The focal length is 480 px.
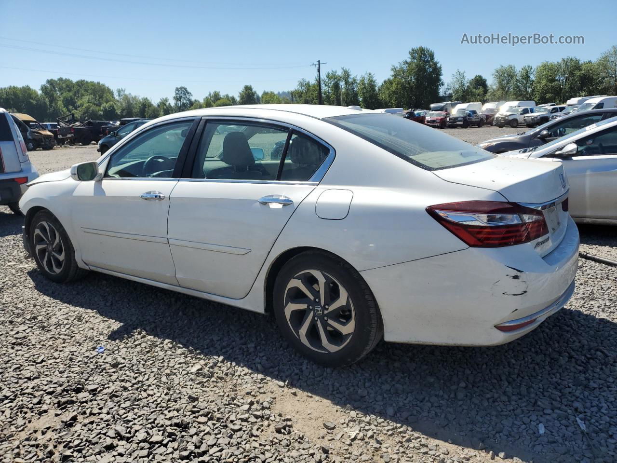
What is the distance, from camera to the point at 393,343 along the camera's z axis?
3.34 metres

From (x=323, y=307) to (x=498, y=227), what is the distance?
3.64ft

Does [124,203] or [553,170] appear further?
[124,203]

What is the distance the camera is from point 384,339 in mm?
2729

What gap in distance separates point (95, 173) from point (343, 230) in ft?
8.33

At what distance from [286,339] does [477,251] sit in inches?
55.4

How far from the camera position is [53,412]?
8.77 feet

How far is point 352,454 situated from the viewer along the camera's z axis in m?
2.31

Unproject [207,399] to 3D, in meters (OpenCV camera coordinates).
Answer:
(-0.59, 0.97, 2.76)

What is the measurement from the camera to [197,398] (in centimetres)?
276

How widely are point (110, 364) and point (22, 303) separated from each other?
5.57 ft

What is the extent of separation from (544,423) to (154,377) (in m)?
2.24

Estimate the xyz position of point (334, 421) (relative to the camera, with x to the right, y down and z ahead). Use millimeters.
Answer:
(138, 1016, 2562)

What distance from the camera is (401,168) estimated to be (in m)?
2.73

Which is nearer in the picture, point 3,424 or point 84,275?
point 3,424

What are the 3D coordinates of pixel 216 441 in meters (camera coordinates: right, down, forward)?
(-0.47, 1.06, 2.41)

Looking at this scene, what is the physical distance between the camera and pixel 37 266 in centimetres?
479

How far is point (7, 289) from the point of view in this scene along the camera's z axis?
4.64 m

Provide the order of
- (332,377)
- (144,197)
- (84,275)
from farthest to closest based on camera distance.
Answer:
(84,275) → (144,197) → (332,377)

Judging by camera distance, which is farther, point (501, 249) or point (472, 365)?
point (472, 365)

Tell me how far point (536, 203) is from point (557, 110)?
145 ft

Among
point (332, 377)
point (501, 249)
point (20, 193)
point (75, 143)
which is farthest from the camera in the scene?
point (75, 143)

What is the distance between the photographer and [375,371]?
3.00 metres
